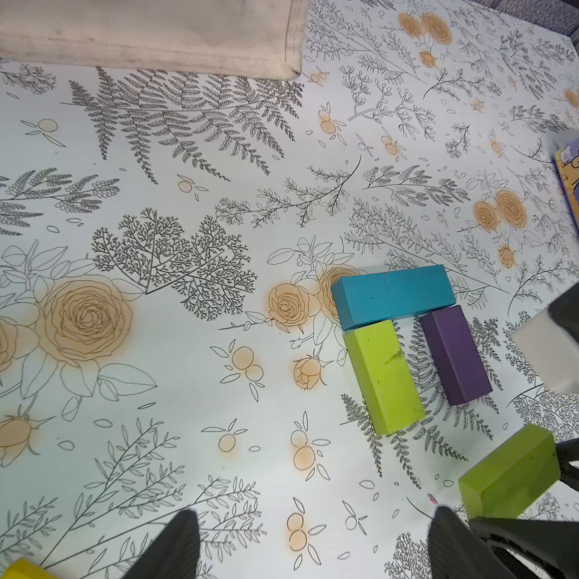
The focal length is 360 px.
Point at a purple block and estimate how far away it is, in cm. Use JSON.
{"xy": [444, 325], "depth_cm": 24.6}
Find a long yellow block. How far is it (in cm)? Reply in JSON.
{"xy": [380, 368], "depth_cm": 21.6}
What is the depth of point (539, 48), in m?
0.472
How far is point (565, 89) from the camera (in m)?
0.467
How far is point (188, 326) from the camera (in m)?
0.193
